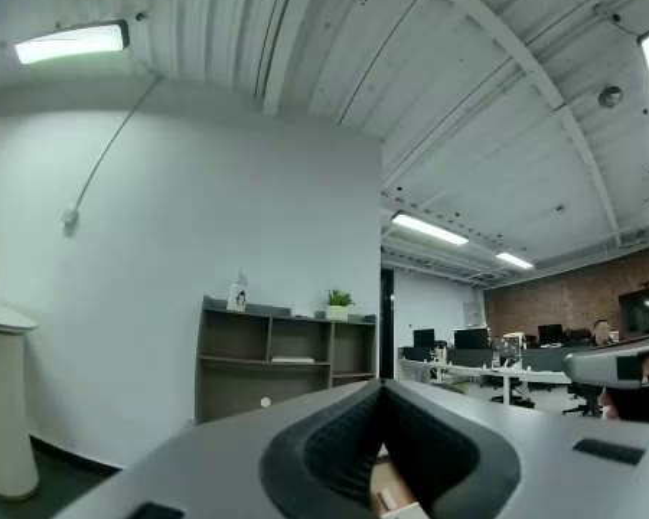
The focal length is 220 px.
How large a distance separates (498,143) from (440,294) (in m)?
3.865

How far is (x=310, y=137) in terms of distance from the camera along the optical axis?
61.73 inches

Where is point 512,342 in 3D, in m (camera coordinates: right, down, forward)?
(2.298, 1.034, 1.933)

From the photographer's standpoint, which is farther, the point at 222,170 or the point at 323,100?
the point at 323,100

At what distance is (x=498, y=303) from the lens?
14.238 ft

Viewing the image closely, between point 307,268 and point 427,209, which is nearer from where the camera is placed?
point 307,268

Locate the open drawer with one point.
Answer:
(390, 483)

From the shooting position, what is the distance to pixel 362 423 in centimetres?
8.2

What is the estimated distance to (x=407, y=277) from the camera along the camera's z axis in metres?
4.506

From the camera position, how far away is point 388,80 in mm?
1296

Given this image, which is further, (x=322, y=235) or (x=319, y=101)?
(x=319, y=101)

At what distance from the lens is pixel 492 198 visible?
2.181 metres

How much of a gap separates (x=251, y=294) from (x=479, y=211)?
9.655 ft

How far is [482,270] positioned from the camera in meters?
3.924

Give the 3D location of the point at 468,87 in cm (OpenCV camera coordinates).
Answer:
(96.2, -131.4, 114.7)

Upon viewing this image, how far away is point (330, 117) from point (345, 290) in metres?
1.449

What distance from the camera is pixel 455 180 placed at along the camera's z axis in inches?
81.91

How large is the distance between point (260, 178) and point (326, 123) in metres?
0.808
